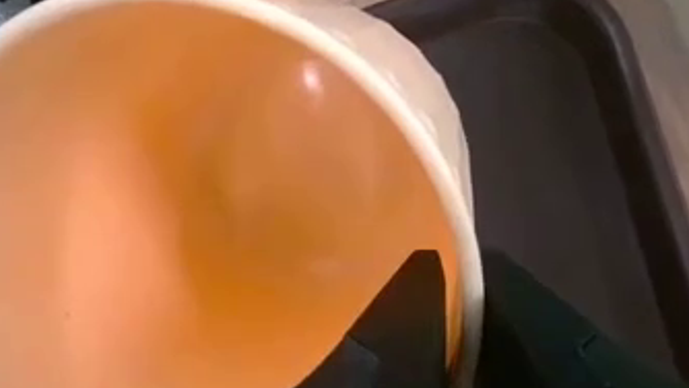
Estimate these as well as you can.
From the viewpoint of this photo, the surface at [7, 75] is 10.0 cm away.
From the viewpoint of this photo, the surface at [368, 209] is 14.0 cm away.
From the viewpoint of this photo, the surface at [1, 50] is 9.4 cm away.
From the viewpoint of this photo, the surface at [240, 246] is 15.1 cm away.
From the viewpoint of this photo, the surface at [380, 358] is 6.8 cm away.
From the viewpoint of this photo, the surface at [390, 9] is 34.7 cm away.
